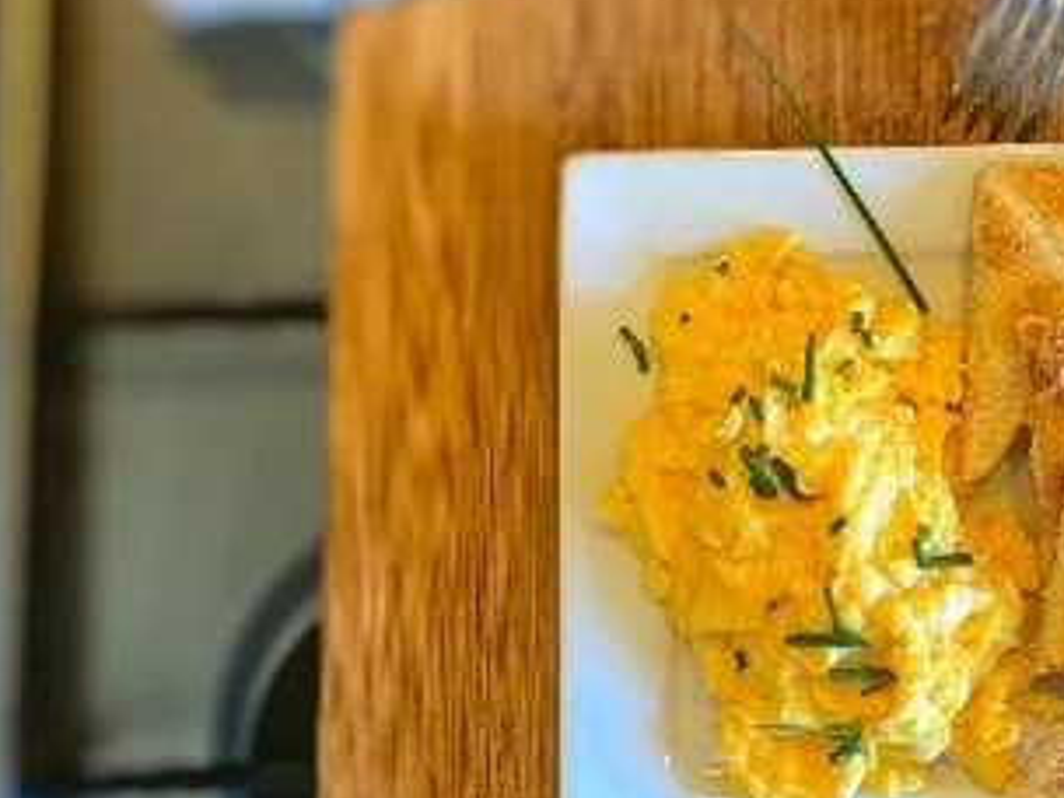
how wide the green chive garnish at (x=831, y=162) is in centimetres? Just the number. 0.3
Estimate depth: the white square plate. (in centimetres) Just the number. 81.2
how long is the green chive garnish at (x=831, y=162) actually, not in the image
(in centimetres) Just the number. 9.0
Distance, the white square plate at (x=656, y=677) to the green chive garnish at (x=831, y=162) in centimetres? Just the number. 13.2
